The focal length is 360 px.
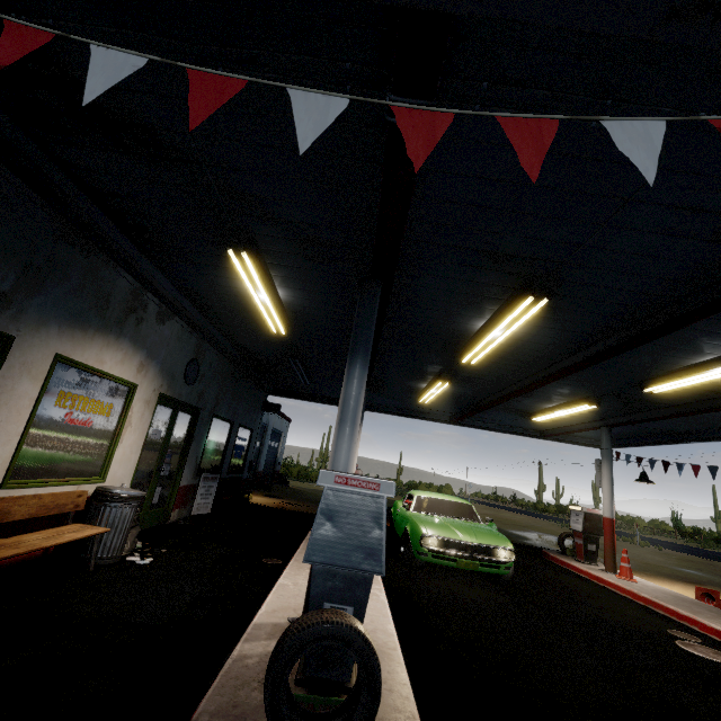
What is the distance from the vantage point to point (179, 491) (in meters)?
8.18

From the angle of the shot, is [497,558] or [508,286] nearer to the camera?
[508,286]

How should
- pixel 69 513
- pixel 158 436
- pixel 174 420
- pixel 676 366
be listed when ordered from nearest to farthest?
1. pixel 69 513
2. pixel 676 366
3. pixel 158 436
4. pixel 174 420

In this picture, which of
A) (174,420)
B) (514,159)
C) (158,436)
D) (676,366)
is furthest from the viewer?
(174,420)

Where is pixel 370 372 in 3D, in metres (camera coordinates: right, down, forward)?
(0.24, 0.30, 9.02)

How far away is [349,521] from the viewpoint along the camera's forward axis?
2887 mm

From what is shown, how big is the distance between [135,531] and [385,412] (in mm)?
9678

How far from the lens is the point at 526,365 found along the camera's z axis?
7344mm

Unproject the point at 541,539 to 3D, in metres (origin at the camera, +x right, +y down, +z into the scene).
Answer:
(8.39, 8.28, 16.72)

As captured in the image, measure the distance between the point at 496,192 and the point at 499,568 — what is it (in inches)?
262

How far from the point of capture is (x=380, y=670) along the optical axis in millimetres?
2121

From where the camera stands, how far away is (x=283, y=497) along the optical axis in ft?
55.1

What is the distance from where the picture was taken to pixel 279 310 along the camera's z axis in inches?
253

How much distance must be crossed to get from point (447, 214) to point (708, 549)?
37890mm

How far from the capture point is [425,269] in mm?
4570

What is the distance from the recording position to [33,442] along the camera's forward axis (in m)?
4.30

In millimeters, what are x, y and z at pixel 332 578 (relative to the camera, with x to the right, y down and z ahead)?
(-218, 1723, 2850)

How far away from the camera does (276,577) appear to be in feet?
18.2

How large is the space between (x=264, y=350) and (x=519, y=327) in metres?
6.27

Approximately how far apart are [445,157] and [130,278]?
192 inches

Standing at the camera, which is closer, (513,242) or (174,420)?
(513,242)

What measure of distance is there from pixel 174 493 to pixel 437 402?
810 centimetres
